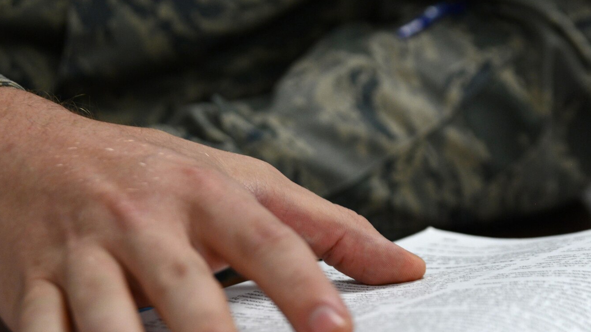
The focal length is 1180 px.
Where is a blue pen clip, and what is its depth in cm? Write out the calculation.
Location: (430, 17)
Endpoints: (396, 33), (462, 1)
Size in pixels = √((462 - 396)² + (33 - 1)²) = 73 px
Real size ≈ 4.0 cm
Depth = focal length · real size / size in pixels = 1180 · 4.0 / 73 = 64.7 cm
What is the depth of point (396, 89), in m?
0.601
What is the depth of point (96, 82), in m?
0.626
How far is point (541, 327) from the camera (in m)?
0.335
